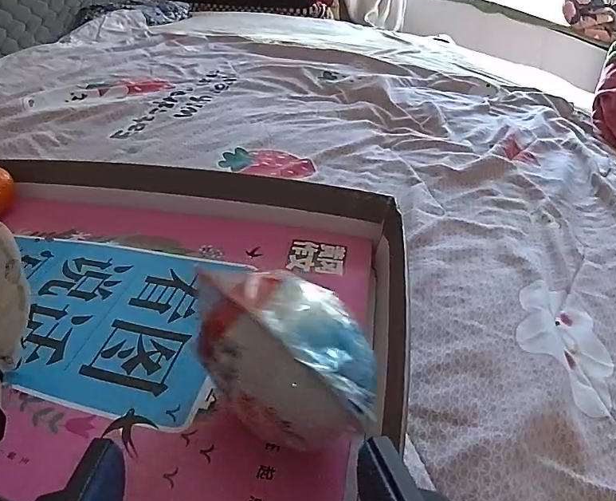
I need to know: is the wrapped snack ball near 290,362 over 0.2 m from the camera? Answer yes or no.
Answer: no
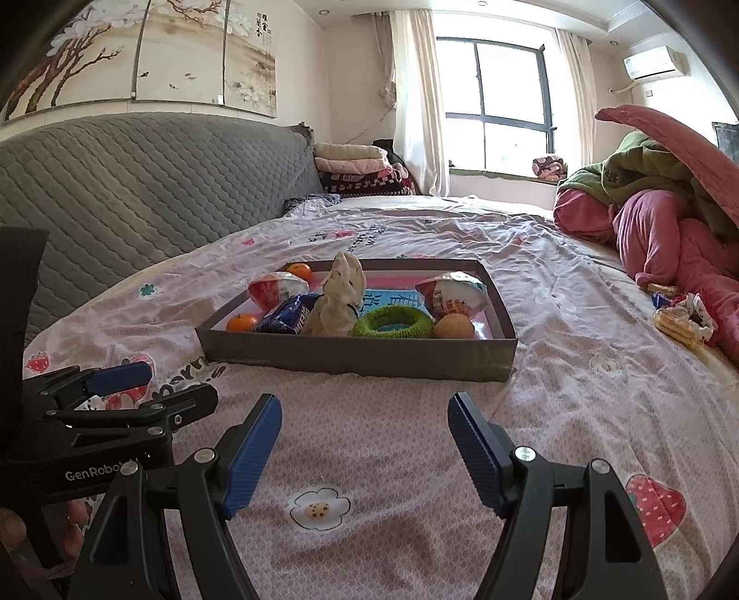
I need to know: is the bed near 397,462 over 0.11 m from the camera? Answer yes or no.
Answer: yes
